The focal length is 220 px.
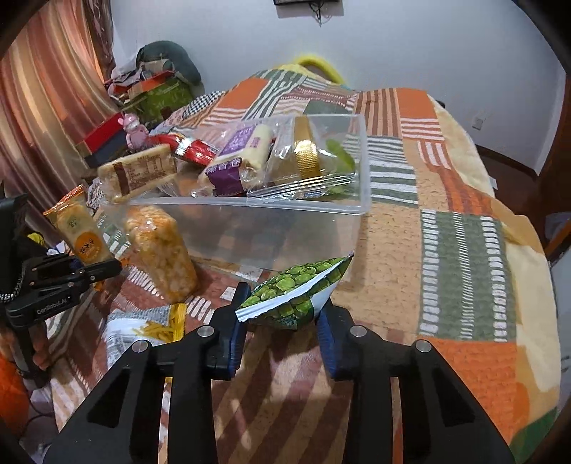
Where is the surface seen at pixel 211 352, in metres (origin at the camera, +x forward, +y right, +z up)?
(0.070, -0.025, -0.042)

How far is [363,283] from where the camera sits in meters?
0.150

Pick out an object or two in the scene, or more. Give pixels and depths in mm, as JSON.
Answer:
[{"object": "bin", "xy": [285, 224], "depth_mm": 125}, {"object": "pink toy", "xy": [133, 129], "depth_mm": 815}, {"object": "green pea snack bag", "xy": [296, 289], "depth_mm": 87}, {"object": "patchwork quilt", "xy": [463, 250], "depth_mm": 141}, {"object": "yellow puffed-corn bag", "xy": [160, 253], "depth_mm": 129}]

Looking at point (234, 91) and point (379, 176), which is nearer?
point (379, 176)

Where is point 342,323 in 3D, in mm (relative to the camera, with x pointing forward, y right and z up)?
(85, 27, -36)

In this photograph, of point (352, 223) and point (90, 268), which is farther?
point (90, 268)

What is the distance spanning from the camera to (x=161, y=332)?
0.418 ft

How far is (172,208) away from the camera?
141 mm

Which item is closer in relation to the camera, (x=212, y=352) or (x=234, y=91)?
(x=212, y=352)

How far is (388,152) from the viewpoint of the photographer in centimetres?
34.4

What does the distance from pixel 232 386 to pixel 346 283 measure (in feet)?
0.349

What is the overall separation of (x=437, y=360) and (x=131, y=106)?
74.02 inches

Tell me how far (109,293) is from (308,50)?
1573 millimetres

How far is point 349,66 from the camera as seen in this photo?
3.462 feet

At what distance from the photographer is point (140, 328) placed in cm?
12.1

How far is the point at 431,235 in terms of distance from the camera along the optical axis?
6.32 inches

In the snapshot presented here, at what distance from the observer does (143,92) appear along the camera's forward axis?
1.060 m

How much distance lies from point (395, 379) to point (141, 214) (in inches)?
7.98
